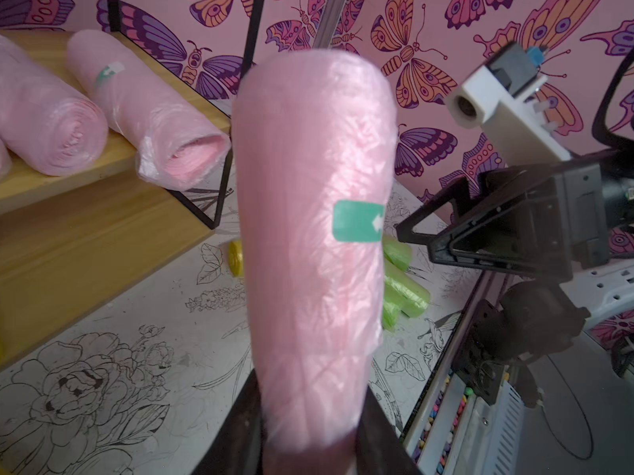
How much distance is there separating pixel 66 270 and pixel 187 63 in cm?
49.8

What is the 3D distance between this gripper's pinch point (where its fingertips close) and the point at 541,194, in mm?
168

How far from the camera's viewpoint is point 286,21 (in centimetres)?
69.5

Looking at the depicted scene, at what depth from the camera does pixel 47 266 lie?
283mm

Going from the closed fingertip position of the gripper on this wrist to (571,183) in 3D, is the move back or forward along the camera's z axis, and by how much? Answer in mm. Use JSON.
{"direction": "forward", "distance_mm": 63}

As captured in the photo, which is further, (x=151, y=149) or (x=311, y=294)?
(x=151, y=149)

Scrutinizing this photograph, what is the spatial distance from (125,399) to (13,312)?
13.5 centimetres

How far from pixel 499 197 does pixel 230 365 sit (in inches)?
11.91

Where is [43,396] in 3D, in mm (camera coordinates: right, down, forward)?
(-245, 134, 231)

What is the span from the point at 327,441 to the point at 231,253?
1.090ft

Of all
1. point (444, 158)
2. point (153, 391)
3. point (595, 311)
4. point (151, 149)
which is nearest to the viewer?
point (151, 149)

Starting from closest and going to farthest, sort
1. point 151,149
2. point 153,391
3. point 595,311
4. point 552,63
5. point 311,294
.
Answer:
point 311,294, point 151,149, point 153,391, point 595,311, point 552,63

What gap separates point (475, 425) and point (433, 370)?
0.077 metres

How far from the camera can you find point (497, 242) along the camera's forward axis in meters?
0.190

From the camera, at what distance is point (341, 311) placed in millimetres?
66

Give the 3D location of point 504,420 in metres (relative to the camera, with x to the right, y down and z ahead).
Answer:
(0.275, 0.252, 0.406)

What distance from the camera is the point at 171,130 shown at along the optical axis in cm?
18.7

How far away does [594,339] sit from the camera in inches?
24.93

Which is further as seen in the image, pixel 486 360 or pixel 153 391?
pixel 486 360

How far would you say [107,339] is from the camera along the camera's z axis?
10.83 inches

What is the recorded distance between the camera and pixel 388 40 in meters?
0.705

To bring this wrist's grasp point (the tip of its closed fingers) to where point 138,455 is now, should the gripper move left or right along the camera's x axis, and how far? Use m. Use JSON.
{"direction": "left", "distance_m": 0.156}

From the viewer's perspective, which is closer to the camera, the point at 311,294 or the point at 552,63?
the point at 311,294

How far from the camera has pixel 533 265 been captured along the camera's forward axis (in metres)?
0.177

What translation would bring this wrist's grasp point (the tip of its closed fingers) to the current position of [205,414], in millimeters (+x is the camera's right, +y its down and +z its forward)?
(-111, 121, 175)

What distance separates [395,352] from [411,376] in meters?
0.037

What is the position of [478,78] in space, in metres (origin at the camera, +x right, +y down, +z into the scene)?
(0.109, -0.101, 0.183)
